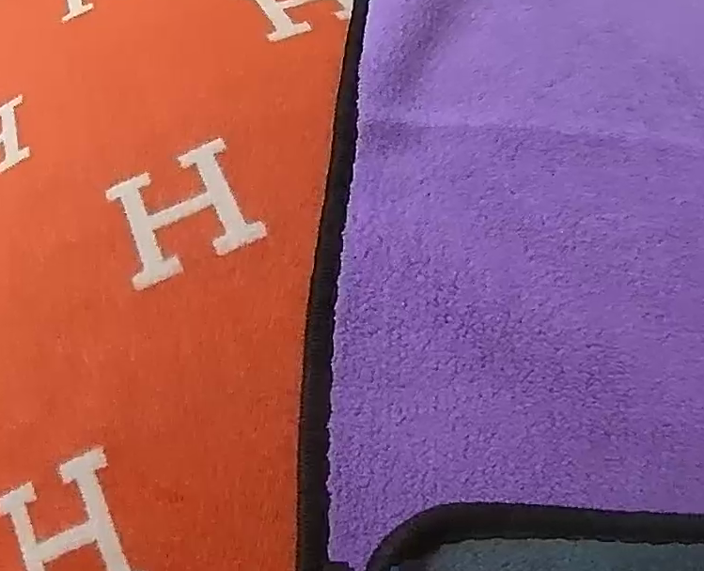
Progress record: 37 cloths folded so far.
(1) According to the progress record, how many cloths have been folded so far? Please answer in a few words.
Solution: 37 cloths
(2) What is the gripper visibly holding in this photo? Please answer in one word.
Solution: Nothing
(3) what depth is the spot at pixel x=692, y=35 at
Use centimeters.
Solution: 20.2 centimeters.
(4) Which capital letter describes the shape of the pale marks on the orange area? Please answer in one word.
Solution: H
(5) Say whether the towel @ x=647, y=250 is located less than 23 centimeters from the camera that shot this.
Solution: Yep.
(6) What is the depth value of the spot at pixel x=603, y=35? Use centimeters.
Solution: 20.0 centimeters.
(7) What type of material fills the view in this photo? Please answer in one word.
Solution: Fabric
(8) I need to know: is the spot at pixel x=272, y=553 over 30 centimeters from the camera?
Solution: Nope.
